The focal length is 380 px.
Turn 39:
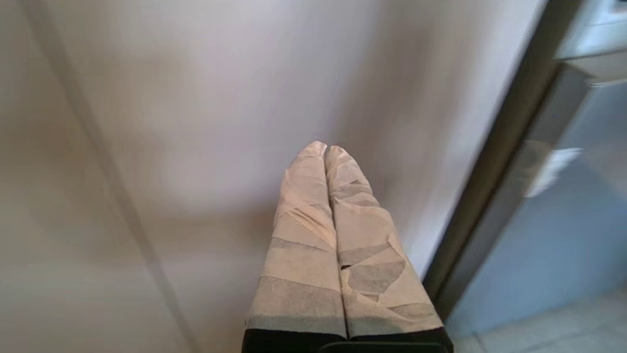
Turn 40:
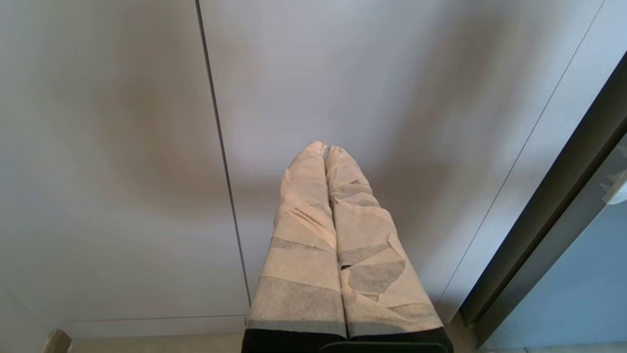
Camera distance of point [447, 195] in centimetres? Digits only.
66.6
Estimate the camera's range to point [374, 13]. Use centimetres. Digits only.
42.8
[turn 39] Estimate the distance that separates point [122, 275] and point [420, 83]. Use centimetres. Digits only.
49.2
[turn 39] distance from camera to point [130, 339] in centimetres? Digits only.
66.9
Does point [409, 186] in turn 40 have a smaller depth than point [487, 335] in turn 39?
Yes.
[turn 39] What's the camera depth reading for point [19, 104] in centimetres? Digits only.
32.6
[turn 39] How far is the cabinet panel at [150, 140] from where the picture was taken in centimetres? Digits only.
40.1
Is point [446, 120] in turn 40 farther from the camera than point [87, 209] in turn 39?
Yes.
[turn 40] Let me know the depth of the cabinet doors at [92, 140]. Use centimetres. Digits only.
49.9
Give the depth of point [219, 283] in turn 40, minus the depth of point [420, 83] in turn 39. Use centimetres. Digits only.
32.5
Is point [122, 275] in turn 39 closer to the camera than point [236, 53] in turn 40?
No.
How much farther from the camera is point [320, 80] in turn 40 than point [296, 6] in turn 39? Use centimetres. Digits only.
12.1
